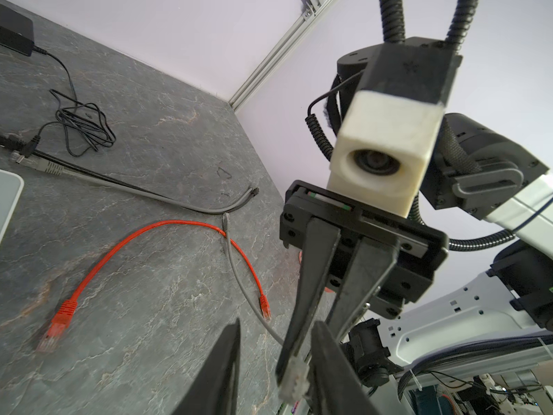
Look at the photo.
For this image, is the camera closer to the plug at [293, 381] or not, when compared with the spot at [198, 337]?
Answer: yes
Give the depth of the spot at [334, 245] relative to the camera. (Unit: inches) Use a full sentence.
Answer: The estimated depth of the spot at [334, 245] from the camera is 5.3 inches.
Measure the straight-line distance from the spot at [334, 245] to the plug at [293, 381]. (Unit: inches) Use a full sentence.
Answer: The actual distance between the spot at [334, 245] and the plug at [293, 381] is close to 2.6 inches.
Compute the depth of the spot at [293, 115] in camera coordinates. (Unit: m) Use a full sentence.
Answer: The camera is separated from the spot at [293, 115] by 0.793 meters.
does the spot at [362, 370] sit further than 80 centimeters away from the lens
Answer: no
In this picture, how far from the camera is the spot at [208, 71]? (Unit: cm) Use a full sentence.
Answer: Seen from the camera, the spot at [208, 71] lies at a depth of 70.7 centimeters.
